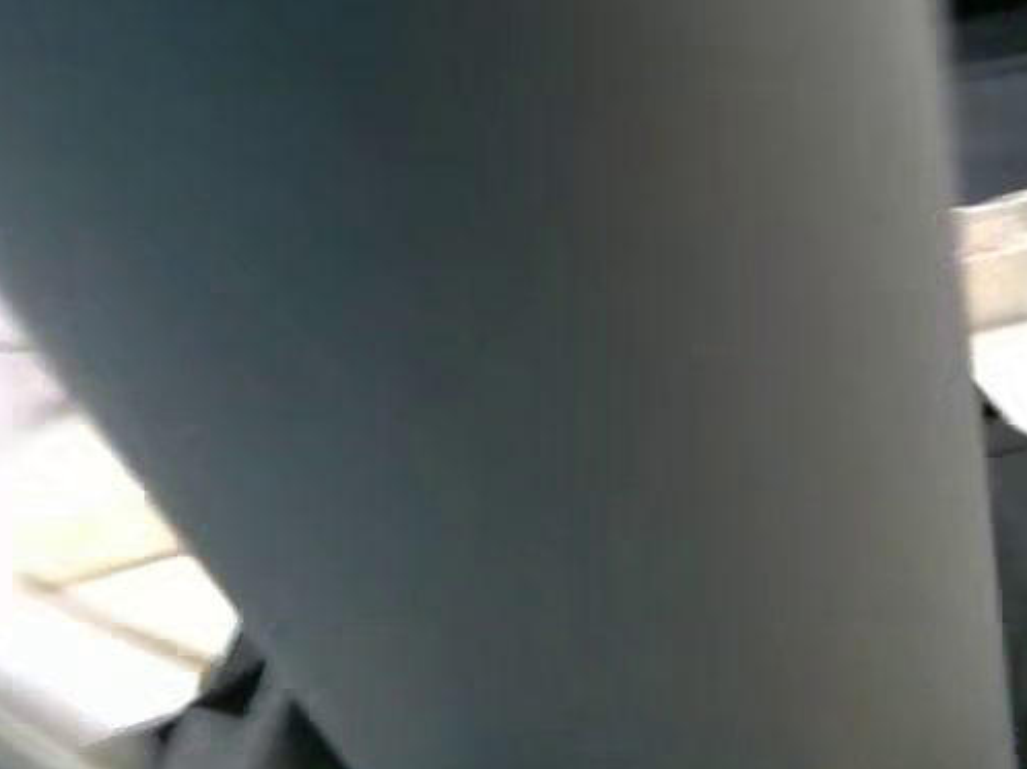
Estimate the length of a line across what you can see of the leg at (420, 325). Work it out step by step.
Physical size ~ 4.9 cm
Edge pixels: (27, 325), (959, 325)
Size in pixels = 959 - 27 = 932 px
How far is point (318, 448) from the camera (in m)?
0.040
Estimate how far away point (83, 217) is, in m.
0.036
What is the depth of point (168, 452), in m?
0.042
